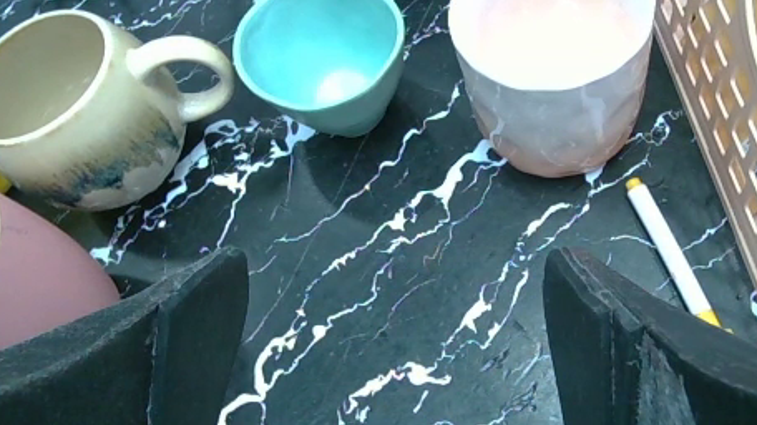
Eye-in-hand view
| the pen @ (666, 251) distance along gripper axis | 8.5 centimeters |
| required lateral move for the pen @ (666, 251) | right |
